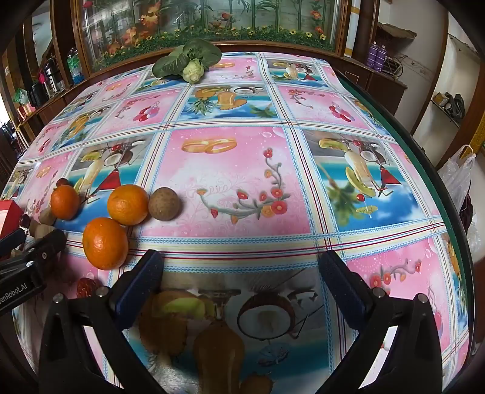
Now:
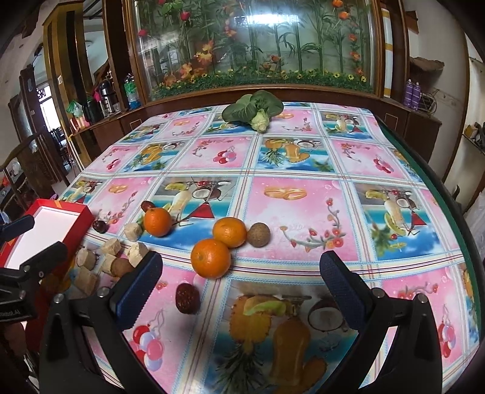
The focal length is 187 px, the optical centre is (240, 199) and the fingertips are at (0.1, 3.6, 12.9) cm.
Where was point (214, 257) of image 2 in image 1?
[103, 241]
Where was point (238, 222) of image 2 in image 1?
[135, 191]
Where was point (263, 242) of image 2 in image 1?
[169, 213]
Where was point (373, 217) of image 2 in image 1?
[330, 172]
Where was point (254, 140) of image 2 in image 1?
[184, 91]
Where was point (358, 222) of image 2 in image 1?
[309, 178]
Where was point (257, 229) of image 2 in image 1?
[158, 198]
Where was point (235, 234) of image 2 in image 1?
[129, 207]
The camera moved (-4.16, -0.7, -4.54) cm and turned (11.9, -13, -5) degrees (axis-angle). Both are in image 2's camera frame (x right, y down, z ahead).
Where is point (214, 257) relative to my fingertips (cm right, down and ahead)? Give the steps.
Match in image 1: (103, 241)
Lens distortion: too large to triangulate
Depth: about 13.6 cm
Right of the camera: about -2.0 cm
Down from the camera: about 4.4 cm
From the fingertips = (right, down, depth) - fingertips = (-2.0, 4.4, 13.6) - (0.1, 3.6, 12.9) = (-2.1, 0.8, 0.7) cm
Would the fingertips close on that exact spot? maybe
